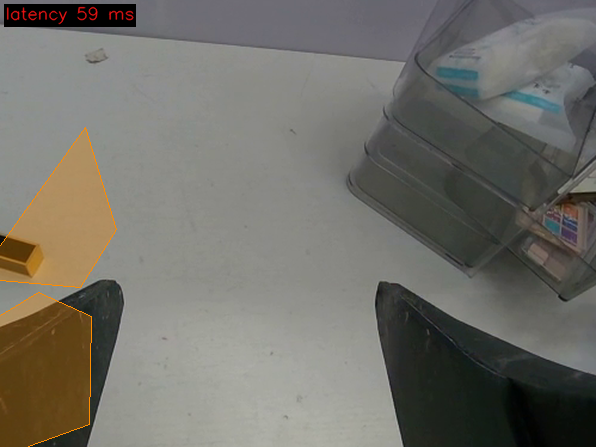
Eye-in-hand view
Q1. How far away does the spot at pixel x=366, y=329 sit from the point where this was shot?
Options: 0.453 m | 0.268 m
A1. 0.453 m

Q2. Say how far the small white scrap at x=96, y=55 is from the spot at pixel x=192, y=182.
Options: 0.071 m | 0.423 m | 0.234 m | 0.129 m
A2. 0.234 m

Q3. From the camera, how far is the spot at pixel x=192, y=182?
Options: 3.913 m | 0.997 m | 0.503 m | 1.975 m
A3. 0.503 m

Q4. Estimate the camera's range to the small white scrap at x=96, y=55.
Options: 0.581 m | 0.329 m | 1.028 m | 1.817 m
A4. 0.581 m

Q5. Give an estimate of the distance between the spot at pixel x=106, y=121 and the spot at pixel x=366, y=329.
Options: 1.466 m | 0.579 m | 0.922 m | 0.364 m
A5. 0.364 m

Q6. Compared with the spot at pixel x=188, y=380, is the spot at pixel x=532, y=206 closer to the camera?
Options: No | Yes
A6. No

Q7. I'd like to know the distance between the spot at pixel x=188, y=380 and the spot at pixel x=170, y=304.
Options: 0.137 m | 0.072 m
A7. 0.072 m

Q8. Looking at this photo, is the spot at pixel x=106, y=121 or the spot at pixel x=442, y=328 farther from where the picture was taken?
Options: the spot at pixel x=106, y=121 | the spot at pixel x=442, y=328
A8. the spot at pixel x=106, y=121

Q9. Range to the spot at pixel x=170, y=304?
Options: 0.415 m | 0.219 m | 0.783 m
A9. 0.415 m

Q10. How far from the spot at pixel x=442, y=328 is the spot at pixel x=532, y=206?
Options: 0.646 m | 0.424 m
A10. 0.424 m

